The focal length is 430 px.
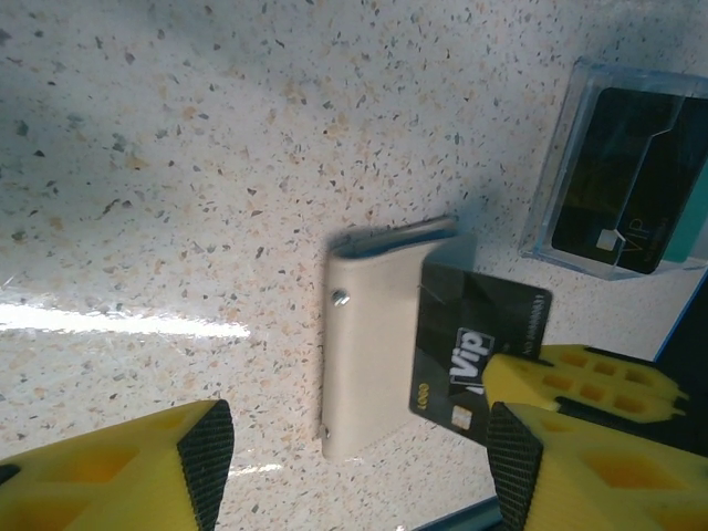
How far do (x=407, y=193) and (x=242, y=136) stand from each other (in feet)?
0.247

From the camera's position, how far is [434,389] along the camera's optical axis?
0.209 m

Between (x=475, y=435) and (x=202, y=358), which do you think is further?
(x=475, y=435)

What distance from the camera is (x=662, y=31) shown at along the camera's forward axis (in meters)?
0.249

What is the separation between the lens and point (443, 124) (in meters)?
0.174

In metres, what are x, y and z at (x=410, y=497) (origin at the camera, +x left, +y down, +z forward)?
(-0.040, 0.162, 0.299)

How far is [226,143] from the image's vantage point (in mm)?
126

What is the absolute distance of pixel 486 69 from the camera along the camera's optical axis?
6.95 inches

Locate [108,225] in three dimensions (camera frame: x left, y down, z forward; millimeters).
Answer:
(66, -11, 116)

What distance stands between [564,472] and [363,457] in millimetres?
198

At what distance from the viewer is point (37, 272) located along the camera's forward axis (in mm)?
110

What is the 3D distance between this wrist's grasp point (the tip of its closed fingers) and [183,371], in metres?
0.082

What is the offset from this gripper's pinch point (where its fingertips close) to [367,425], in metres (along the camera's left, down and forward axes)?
(-0.006, 0.044, 0.117)

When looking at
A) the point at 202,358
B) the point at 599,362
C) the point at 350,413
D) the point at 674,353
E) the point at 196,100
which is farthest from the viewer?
the point at 674,353

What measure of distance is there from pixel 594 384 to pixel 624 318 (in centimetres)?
33.1

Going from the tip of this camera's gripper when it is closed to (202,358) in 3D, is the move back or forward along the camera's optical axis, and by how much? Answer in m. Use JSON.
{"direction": "forward", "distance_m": 0.058}

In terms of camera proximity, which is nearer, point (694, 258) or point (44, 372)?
point (44, 372)

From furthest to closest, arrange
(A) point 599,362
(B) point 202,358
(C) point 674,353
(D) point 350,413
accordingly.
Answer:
(C) point 674,353 > (D) point 350,413 > (A) point 599,362 > (B) point 202,358

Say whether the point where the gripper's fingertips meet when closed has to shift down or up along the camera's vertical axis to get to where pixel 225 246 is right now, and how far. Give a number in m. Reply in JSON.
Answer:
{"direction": "up", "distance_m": 0.040}

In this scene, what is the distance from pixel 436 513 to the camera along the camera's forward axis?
1.119 feet

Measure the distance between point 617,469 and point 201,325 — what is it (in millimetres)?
122

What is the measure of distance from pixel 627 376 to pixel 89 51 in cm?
20.3

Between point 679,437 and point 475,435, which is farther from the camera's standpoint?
point 475,435

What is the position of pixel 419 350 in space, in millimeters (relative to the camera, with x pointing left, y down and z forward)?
(-32, 41, 207)

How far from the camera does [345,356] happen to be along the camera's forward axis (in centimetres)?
18.2

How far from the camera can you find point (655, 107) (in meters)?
0.210

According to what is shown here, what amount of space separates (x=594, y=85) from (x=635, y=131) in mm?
32
